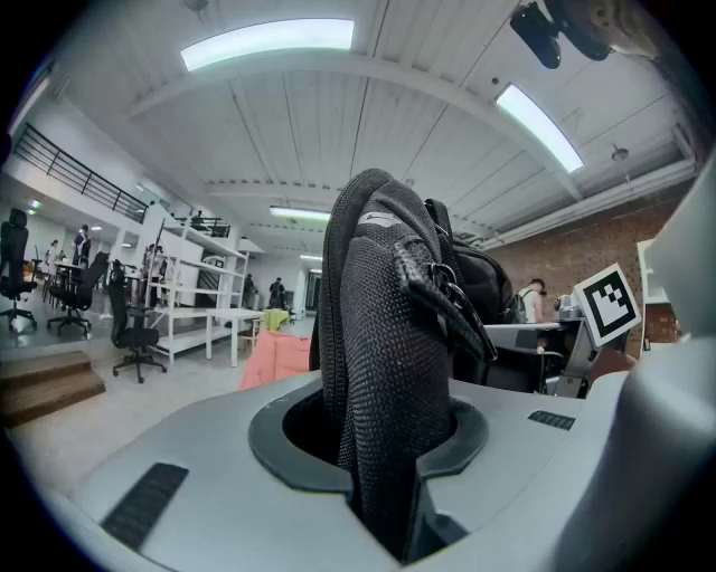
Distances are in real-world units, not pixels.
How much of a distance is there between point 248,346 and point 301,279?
140.62 inches

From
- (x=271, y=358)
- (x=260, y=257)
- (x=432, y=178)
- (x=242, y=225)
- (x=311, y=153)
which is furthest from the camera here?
(x=260, y=257)

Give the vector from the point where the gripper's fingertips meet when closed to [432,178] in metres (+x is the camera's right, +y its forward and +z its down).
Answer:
(0.980, 1.985, -1.595)

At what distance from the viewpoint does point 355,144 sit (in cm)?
166.7

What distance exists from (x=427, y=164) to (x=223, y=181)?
10.996ft

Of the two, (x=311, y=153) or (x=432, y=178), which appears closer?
(x=311, y=153)

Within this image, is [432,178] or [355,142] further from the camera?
[432,178]

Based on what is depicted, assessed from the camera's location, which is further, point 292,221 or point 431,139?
point 292,221

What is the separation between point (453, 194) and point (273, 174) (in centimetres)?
287.9

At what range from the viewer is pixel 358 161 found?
194.0cm

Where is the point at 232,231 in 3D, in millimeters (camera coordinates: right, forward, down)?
(-3355, 3612, -1383)

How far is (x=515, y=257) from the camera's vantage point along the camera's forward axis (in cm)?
275.7

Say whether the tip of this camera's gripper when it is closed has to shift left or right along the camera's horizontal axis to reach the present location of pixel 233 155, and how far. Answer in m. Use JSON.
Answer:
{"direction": "left", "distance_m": 1.851}

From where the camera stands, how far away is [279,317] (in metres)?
3.490

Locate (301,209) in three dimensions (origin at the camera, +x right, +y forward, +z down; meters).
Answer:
(-1.066, 2.695, -1.321)

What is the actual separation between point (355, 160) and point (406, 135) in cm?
74.1

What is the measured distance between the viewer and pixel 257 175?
2207mm

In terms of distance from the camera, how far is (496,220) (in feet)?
9.203

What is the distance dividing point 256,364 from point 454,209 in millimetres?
3545

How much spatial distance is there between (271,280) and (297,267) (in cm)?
109.9

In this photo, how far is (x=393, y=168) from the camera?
2.003 m

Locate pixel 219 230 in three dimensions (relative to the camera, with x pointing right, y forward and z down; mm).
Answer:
(-6248, 5923, -2403)

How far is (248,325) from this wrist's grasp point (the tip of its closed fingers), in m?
3.597

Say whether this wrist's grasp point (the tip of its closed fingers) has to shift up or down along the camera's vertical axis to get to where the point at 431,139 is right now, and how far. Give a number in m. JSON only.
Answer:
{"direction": "up", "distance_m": 1.673}

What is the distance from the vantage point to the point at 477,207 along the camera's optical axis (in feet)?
8.363

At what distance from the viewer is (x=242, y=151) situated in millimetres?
1652

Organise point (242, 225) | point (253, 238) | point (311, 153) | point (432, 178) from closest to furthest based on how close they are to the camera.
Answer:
point (311, 153) → point (432, 178) → point (242, 225) → point (253, 238)
